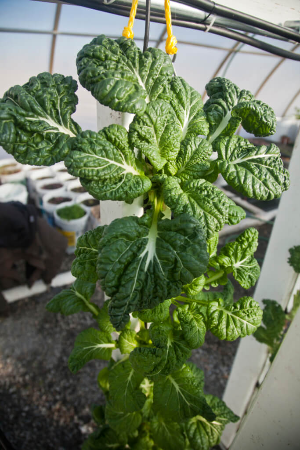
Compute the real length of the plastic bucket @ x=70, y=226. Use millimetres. 350 millimetres or so.
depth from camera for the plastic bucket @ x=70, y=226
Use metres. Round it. About 2.68 metres.
